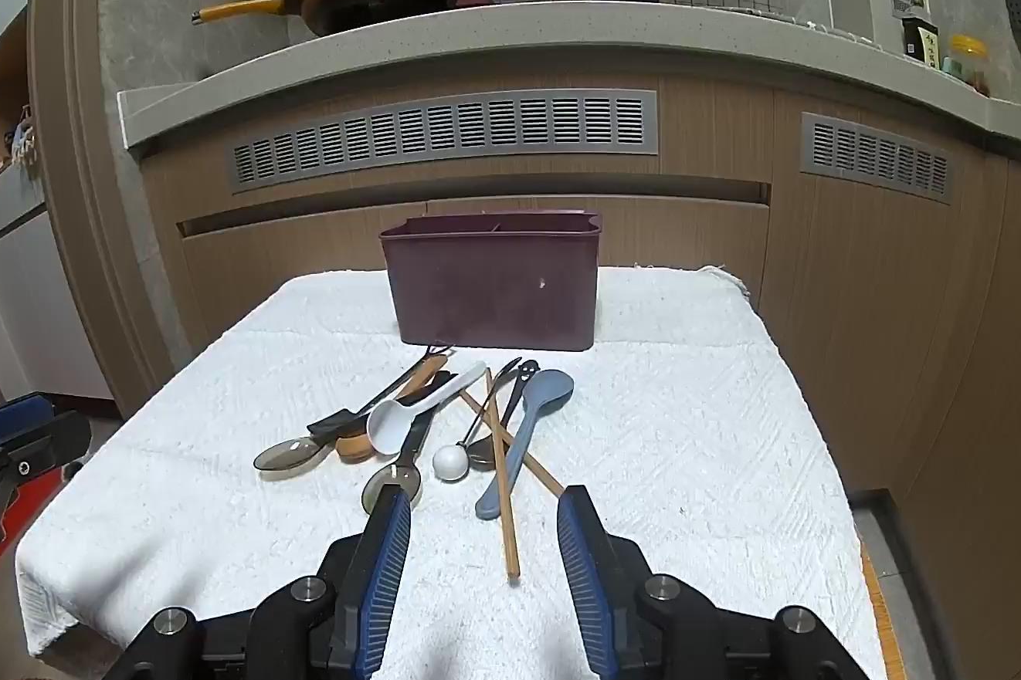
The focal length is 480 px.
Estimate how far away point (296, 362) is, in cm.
43.6
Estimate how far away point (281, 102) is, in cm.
52.9
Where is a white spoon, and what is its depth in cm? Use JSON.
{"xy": [391, 417], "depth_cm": 32.1}
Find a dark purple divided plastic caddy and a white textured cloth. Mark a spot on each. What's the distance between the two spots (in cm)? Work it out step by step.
Dark purple divided plastic caddy: at (511, 278), depth ≈ 38.4 cm
White textured cloth: at (691, 438), depth ≈ 29.6 cm
Gap across the image ≈ 16.8 cm
Depth gap = 38.4 - 29.6 = 8.8 cm
Straight-line distance = sqrt(gap across the image^2 + depth gap^2) = sqrt(16.8^2 + 8.8^2) = 19.0 cm
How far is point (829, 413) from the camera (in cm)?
62.4
